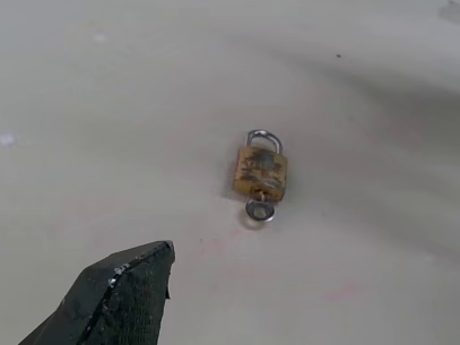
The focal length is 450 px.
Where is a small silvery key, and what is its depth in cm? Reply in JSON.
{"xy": [258, 212], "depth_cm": 18.0}
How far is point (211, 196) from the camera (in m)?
0.18
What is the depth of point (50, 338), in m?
0.06
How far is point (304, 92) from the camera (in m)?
0.24
